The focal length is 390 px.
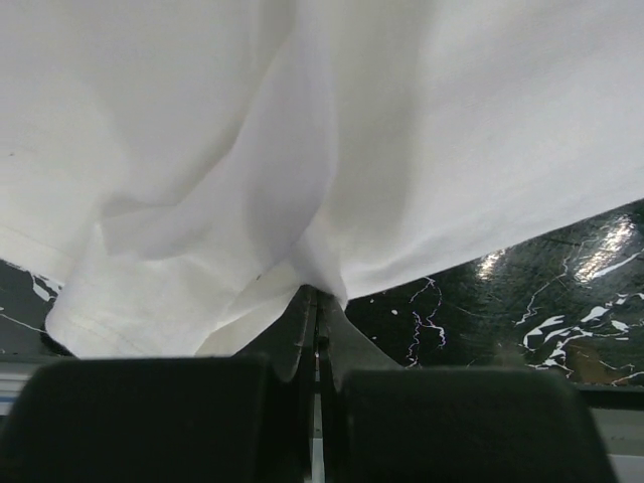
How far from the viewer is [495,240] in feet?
0.458

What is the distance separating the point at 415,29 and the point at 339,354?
74 millimetres

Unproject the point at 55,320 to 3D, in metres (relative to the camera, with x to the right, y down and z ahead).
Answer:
(-0.115, 0.032, 0.167)

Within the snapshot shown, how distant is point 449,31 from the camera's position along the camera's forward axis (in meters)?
0.088

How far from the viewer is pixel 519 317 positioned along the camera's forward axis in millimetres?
190

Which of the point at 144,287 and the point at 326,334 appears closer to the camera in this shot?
the point at 326,334

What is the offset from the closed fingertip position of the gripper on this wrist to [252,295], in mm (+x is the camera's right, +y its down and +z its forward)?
(-26, 0, 5)

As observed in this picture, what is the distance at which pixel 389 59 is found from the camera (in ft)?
0.308

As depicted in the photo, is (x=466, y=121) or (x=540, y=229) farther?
(x=540, y=229)

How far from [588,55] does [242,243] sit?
110 millimetres

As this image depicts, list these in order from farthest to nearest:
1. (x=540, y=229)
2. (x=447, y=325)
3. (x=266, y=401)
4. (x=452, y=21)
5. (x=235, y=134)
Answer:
(x=447, y=325)
(x=540, y=229)
(x=235, y=134)
(x=452, y=21)
(x=266, y=401)

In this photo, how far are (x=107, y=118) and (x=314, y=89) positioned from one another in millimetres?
62

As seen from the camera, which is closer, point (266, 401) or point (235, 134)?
point (266, 401)

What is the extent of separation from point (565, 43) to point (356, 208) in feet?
0.223

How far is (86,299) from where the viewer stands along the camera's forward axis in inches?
6.27

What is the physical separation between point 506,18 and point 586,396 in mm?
279

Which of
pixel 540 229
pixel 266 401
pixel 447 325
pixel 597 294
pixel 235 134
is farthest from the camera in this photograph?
pixel 447 325

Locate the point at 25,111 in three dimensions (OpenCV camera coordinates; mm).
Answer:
(-86, -39, 113)

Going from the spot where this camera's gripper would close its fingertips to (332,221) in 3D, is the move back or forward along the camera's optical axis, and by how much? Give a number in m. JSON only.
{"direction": "back", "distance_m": 0.018}

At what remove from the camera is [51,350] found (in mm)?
256

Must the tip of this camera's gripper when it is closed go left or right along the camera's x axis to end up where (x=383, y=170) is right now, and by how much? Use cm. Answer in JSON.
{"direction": "right", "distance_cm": 2.0}

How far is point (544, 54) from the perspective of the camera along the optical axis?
0.092 m

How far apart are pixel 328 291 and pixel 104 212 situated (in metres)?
0.085

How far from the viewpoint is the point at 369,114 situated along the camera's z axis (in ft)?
0.345

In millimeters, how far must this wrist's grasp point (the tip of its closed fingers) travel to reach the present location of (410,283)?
45

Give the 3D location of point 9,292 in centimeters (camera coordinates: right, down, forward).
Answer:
(-16.0, 2.4, 19.7)

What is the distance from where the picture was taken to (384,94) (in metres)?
0.101
